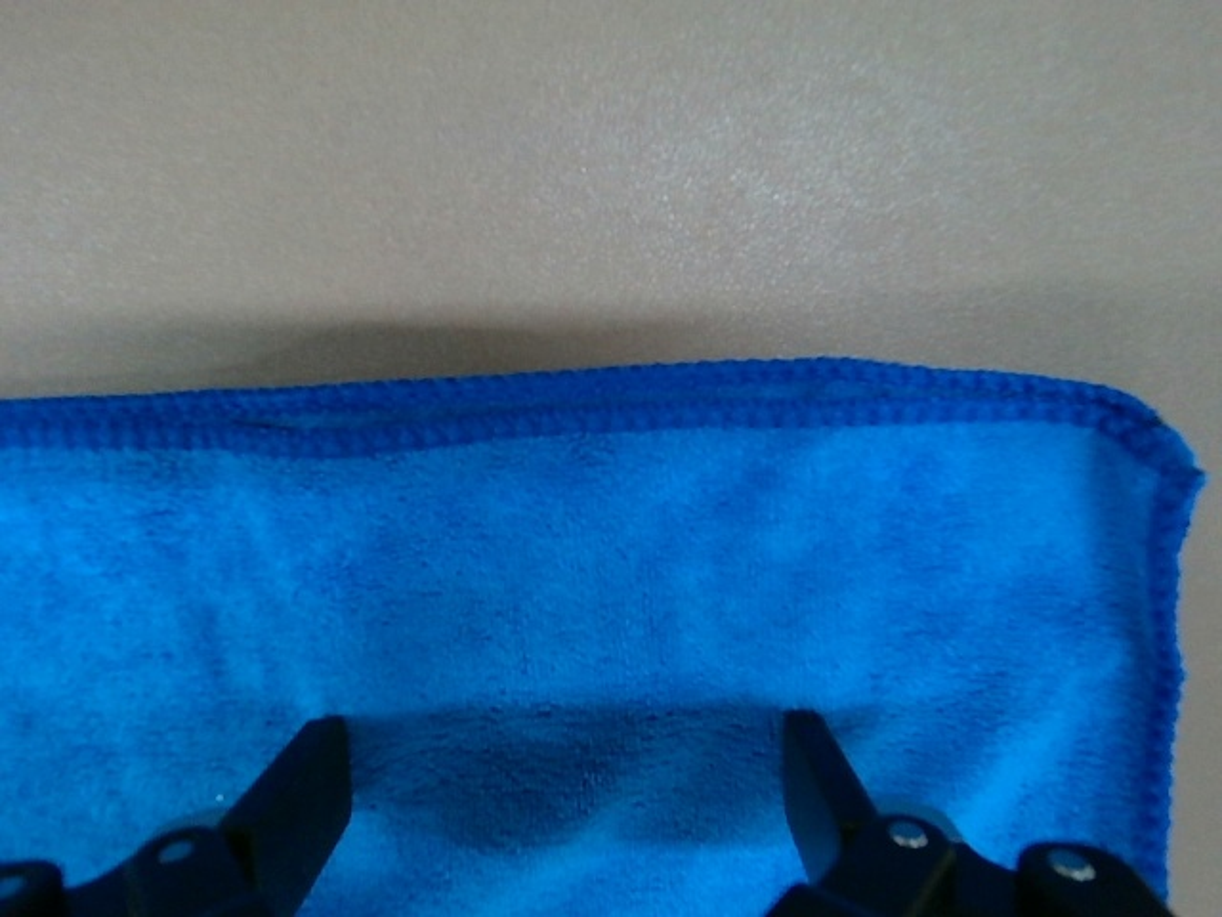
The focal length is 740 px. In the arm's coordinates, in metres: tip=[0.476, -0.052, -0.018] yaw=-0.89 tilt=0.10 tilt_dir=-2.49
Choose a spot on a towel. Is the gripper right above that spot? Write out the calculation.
Towel: pixel (575, 595)
Spot straight below the gripper: (567, 730)
Offset right in the image ≈ 0.003 m
Offset up in the image ≈ 0.037 m
Image right, in the arm's axes = (cos(yaw), sin(yaw)) = (cos(-0.89), sin(-0.89)) = (0.629, -0.777)
Image up, in the arm's axes = (-sin(yaw), cos(yaw)) = (0.777, 0.629)
Move = offset right × image right + offset up × image up = 0.003 × (0.629, -0.777) + 0.037 × (0.777, 0.629) = (0.031, 0.021) m
Goal = tip + move = (0.476, -0.052) + (0.031, 0.021) = (0.507, -0.031) m
Distance to move = √(0.031² + 0.021²) = 0.037 m
Lined up (within 0.02 m)? 0.037 ≥ 0.02, so no
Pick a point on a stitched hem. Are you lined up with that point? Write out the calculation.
Stitched hem: pixel (575, 396)
Spot straight below the gripper: (567, 730)
Offset right in the image ≈ 0.005 m
Offset up in the image ≈ 0.076 m
Image right, in the arm's axes = (cos(yaw), sin(yaw)) = (cos(-0.89), sin(-0.89)) = (0.629, -0.777)
Image up, in the arm's axes = (-sin(yaw), cos(yaw)) = (0.777, 0.629)
Move = offset right × image right + offset up × image up = 0.005 × (0.629, -0.777) + 0.076 × (0.777, 0.629) = (0.062, 0.044) m
Goal = tip + move = (0.476, -0.052) + (0.062, 0.044) = (0.538, -0.008) m
Distance to move = √(0.062² + 0.044²) = 0.076 m
Lined up (within 0.02 m)? 0.076 ≥ 0.02, so no
